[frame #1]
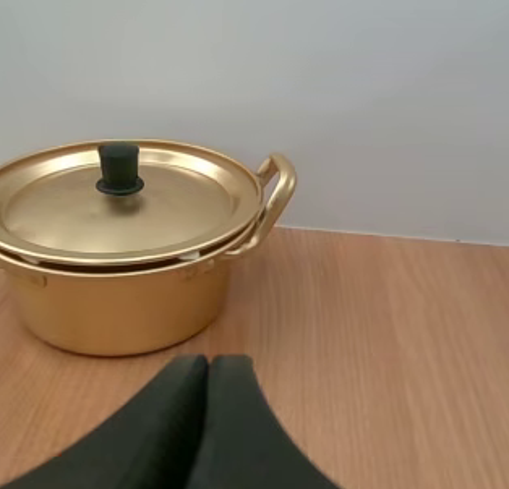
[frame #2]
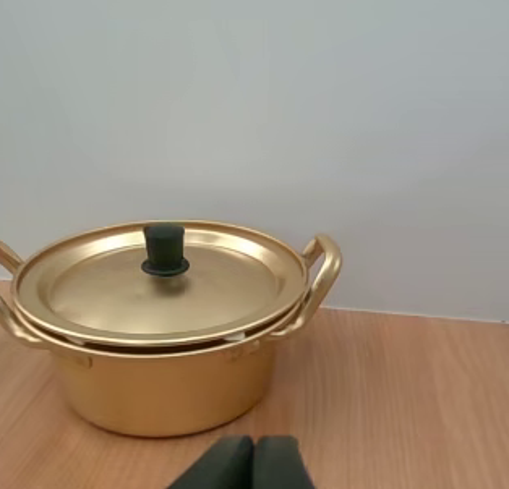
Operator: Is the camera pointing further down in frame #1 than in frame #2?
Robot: Yes
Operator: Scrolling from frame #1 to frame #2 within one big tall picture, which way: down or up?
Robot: Up
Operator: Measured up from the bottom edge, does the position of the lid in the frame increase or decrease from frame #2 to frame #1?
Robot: Increase
